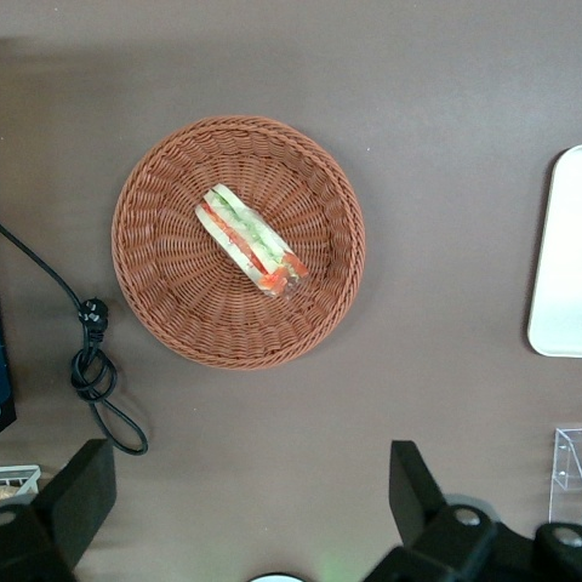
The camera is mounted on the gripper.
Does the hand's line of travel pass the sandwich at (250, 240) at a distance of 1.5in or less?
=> Nope.
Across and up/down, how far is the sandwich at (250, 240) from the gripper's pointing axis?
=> 1.1in to the left; 2.2in up.
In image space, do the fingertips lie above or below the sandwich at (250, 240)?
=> Below.
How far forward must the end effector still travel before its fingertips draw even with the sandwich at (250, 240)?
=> About 13.6in.
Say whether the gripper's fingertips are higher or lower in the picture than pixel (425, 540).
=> Higher.
